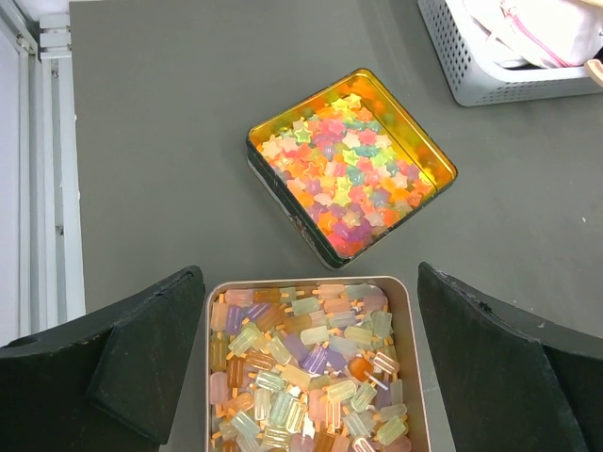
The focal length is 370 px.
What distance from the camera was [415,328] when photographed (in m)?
0.390

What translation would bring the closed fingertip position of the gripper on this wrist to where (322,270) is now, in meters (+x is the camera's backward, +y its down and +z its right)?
(-0.248, 0.028, 0.017)

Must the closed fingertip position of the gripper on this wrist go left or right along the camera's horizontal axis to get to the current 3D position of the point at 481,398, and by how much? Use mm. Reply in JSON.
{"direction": "right", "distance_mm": 44}

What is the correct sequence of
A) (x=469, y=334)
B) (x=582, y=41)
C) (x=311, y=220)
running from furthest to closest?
1. (x=582, y=41)
2. (x=311, y=220)
3. (x=469, y=334)

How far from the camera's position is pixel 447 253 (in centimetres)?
42.2

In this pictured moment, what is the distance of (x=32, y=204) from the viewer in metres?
0.401

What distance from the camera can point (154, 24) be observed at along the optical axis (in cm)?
46.7

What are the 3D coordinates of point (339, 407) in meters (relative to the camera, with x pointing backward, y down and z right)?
(-0.346, 0.171, 0.032)

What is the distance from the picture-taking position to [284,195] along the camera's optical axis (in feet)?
1.231

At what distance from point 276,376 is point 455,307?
0.276 meters

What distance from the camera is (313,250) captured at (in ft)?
1.315

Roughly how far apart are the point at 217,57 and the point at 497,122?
0.378 metres

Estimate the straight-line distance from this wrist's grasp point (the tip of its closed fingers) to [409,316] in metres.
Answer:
0.227

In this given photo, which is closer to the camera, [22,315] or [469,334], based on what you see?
[469,334]

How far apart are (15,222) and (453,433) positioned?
0.456 metres

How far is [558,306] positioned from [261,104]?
0.423m

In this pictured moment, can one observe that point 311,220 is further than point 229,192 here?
No

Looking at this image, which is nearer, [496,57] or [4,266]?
[4,266]

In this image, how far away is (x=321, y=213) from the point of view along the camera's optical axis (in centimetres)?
40.3

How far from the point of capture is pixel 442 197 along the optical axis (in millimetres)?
444

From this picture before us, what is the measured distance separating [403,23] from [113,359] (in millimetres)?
578

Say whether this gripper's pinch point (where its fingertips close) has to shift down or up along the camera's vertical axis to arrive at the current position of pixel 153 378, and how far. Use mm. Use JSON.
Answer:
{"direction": "down", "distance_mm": 24}

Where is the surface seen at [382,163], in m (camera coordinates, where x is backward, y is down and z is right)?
(-0.437, -0.075, 0.090)

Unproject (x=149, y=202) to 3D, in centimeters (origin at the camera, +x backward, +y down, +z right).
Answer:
(-39.3, -2.5, -16.8)

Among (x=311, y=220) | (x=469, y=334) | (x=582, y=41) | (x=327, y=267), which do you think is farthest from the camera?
(x=582, y=41)

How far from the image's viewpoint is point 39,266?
1.253 feet

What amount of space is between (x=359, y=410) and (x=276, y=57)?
423 millimetres
